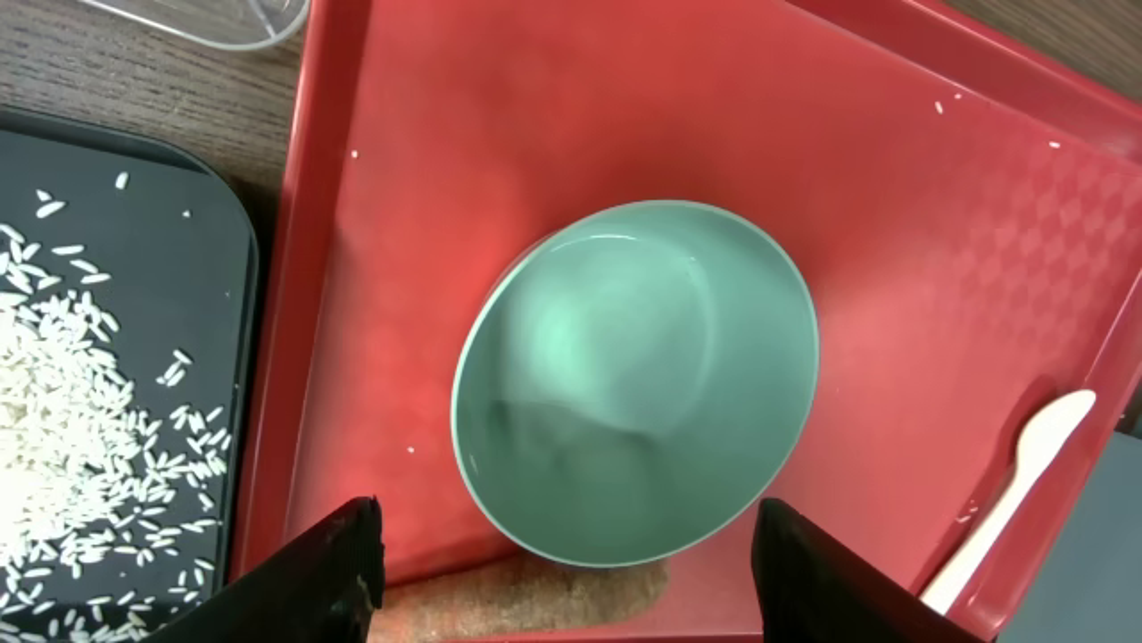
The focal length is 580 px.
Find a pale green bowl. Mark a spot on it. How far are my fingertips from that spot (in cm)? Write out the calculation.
Where the fingertips would meet: at (566, 528), depth ≈ 9.5 cm
Pale green bowl: at (636, 374), depth ≈ 22.3 cm
Forward = object depth - fingertip depth = 22.3 - 9.5 = 12.8 cm
Right of the fingertips ≈ 2.6 cm
Down from the fingertips ≈ -1.4 cm
Straight-line distance = √(forward² + right² + down²) = √(12.8² + 2.6² + (-1.4)²) = 13.1 cm
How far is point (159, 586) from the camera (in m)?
0.196
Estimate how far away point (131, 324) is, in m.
0.170
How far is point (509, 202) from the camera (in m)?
0.191
